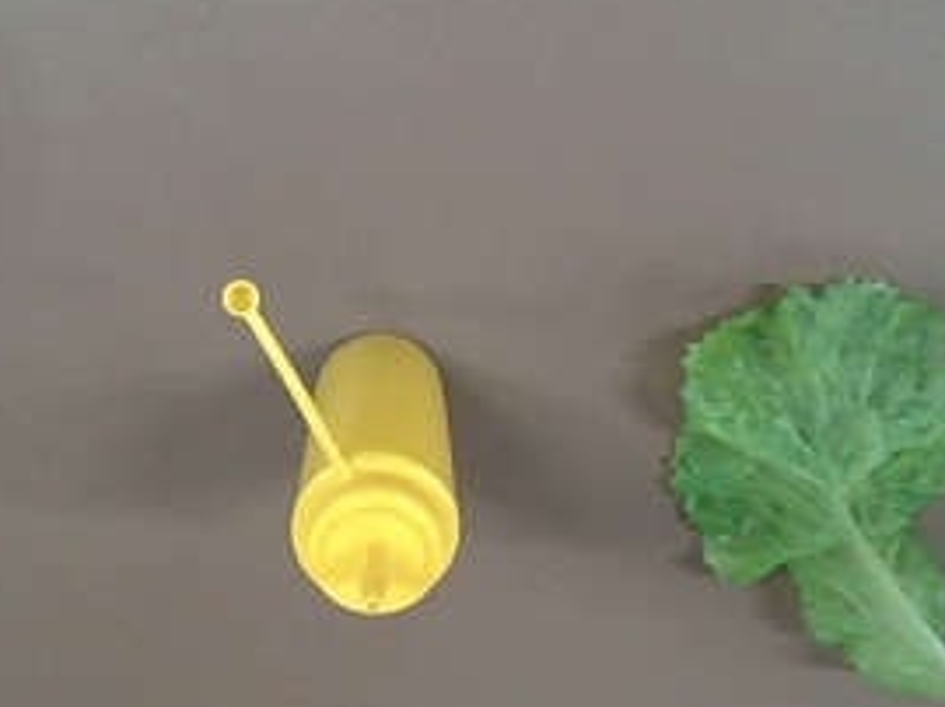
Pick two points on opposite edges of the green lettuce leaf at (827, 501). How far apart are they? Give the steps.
Actual span ≈ 13.8 cm
Opposite edges: (817, 289), (835, 646)
Span in pixels = √((835 − 817)² + (646 − 289)²) = 357 px
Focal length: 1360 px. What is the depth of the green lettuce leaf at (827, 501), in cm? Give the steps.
Depth = focal length × actual span / span in pixels = 1360 × 13.8 / 357 = 52.6 cm
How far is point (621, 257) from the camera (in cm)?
50.1
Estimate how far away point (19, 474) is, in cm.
53.2
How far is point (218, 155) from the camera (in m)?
0.49
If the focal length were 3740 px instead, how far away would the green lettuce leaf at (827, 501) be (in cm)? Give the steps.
Depth = focal length × actual span / span in pixels = 3740 × 13.8 / 357 = 144.6 cm
